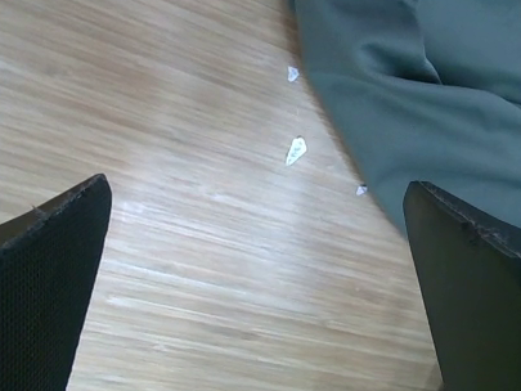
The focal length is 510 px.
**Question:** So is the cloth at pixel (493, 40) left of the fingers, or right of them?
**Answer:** Right.

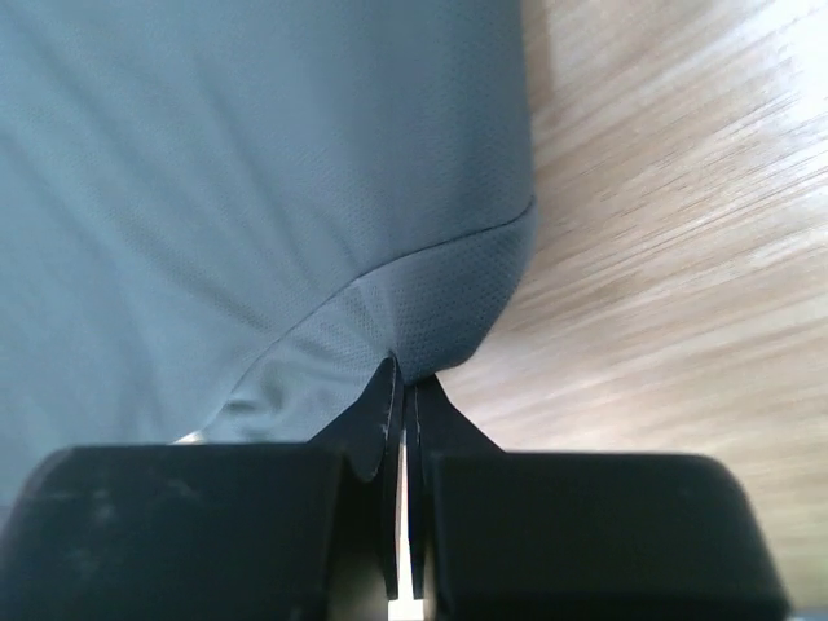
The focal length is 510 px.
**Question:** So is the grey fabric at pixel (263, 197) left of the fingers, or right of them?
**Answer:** Left.

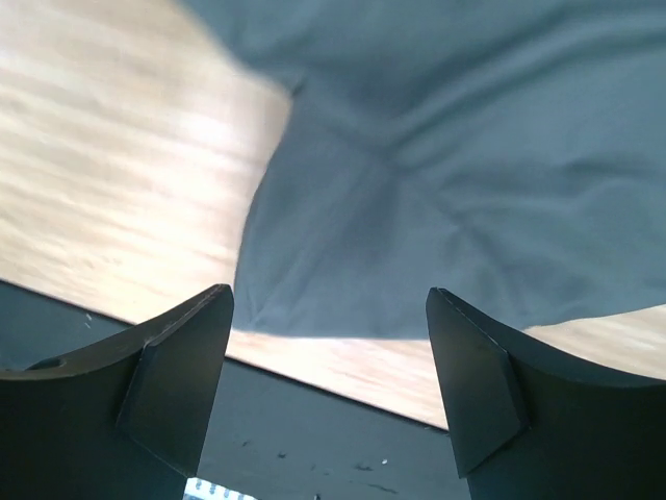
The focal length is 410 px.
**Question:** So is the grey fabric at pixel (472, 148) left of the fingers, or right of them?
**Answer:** Right.

